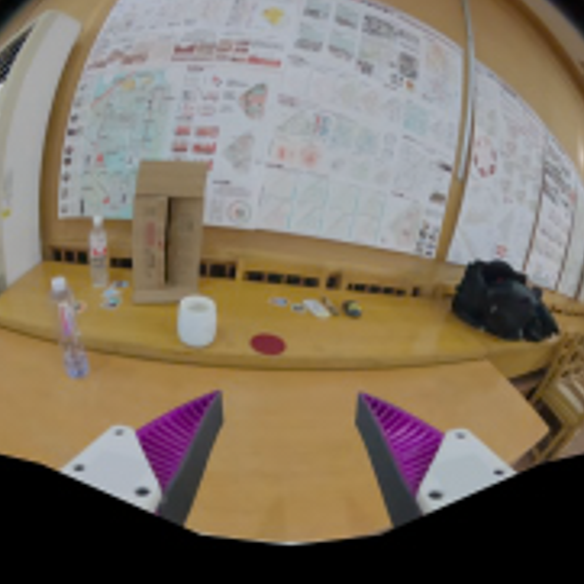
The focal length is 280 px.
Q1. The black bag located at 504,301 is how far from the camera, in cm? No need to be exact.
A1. 93 cm.

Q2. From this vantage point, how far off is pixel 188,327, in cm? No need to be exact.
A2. 60 cm.

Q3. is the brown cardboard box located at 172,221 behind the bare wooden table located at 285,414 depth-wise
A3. Yes.

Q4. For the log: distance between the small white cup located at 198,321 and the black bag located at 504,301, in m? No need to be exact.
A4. 1.14 m.

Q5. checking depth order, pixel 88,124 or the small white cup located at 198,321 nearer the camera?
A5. The small white cup located at 198,321.

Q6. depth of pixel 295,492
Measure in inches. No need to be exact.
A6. 15 in.

